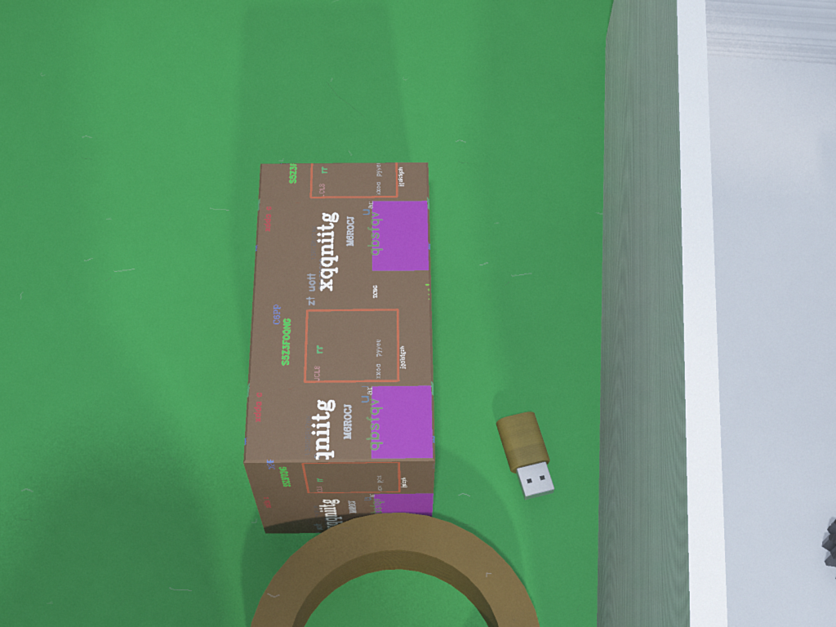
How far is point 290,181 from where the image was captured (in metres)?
0.468

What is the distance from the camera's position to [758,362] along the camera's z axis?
51.3 centimetres

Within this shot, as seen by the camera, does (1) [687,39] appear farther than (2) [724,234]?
No

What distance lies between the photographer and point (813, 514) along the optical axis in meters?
0.481

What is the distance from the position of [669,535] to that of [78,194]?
33.3cm

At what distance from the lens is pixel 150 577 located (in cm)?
47.0

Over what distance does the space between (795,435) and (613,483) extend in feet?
0.316

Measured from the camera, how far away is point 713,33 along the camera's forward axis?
577 mm

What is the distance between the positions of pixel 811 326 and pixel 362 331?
0.669ft

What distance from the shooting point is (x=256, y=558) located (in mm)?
474

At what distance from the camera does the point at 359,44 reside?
1.958ft

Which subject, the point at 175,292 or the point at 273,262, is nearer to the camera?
the point at 273,262

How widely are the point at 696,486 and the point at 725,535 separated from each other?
0.589ft

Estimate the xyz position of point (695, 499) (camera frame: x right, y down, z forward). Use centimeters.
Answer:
(6.9, 4.6, 30.8)

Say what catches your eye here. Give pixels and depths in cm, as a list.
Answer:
- box (340, 345): 43.4 cm

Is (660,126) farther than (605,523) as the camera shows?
No

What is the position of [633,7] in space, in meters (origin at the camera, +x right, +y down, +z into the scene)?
(0.087, -0.123, 0.496)

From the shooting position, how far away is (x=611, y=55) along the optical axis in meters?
0.569
